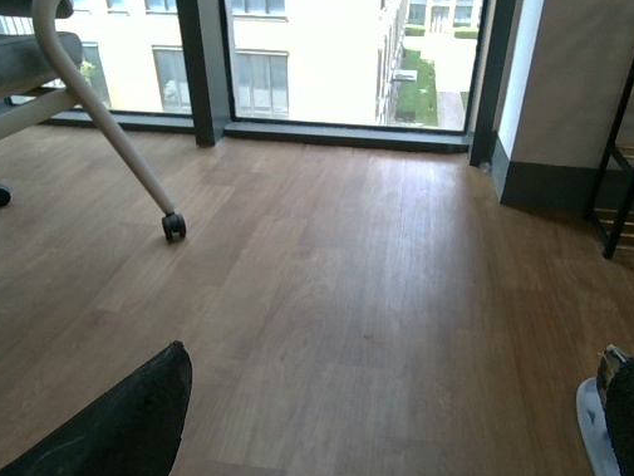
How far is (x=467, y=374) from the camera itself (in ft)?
2.377

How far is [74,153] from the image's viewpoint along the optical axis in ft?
5.145

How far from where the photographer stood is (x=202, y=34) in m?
1.492

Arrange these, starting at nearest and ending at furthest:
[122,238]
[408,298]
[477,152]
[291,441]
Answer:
[291,441], [408,298], [122,238], [477,152]

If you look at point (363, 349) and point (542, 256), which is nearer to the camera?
point (363, 349)

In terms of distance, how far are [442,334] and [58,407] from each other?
576mm

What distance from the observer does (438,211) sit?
1.167 metres

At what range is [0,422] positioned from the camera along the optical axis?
68.7 centimetres

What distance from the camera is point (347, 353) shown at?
774 mm

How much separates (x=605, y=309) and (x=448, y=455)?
17.00 inches

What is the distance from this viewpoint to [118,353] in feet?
2.588

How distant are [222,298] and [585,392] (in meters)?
0.601

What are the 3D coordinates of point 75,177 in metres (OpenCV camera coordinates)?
(-0.656, -0.163, 1.403)

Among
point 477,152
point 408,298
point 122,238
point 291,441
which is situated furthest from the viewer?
point 477,152

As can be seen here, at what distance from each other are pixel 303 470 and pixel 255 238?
573mm

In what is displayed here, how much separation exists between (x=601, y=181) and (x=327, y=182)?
2.182 ft

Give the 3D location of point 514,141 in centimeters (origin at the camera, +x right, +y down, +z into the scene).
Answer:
(45.9, -22.5, 114.6)

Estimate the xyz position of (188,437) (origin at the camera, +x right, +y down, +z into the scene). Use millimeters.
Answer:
(-167, 261, 653)

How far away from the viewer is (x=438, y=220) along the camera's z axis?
1130 millimetres

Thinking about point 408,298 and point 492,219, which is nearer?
point 408,298

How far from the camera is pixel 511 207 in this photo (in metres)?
1.177

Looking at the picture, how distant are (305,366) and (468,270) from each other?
39.2 cm

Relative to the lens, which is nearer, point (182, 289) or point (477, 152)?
point (182, 289)
